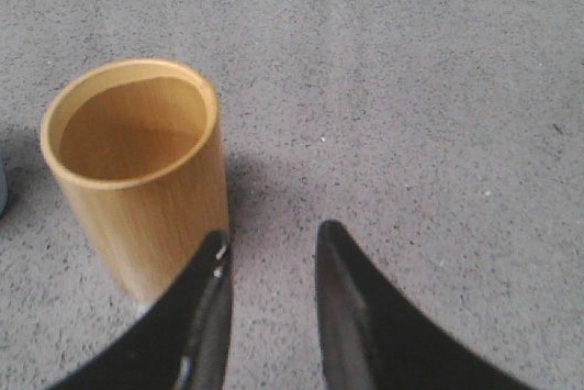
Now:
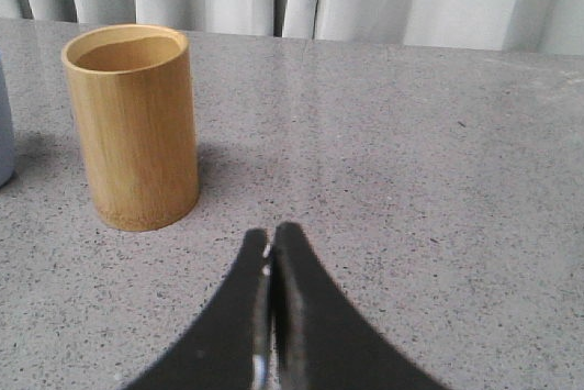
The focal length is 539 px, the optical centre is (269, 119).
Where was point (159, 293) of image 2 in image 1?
out of view
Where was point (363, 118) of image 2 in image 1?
[433, 114]
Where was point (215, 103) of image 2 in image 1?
[248, 83]
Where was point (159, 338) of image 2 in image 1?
out of view
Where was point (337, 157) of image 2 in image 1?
[400, 183]
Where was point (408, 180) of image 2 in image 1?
[489, 227]
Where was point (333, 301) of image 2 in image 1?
on the gripper
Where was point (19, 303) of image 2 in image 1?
out of view
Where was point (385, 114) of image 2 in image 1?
[461, 108]
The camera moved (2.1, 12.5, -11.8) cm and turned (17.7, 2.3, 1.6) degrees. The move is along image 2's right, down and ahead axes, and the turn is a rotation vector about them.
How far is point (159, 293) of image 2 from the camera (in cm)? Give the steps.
Match in image 1: out of view, so can't triangulate
Depth ≈ 34.3 cm
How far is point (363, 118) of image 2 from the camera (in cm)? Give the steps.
Match in image 1: (433, 114)
Lens distortion: small
With the camera's turn undone = (433, 114) rotated by (-17.7, -2.3, -1.6) degrees = (418, 280)
Disparity in y = 280 - 118 = 162 px
Pixels from centre = 280 - 119 = 161 px
Depth = (focal length * move down - pixels from centre * move ahead) / disparity = (539 * 12.5 - 161 * (-11.8)) / 162 = (6737.5 - (-1899.8)) / 162 = 8637.3 / 162 = 53.3 cm
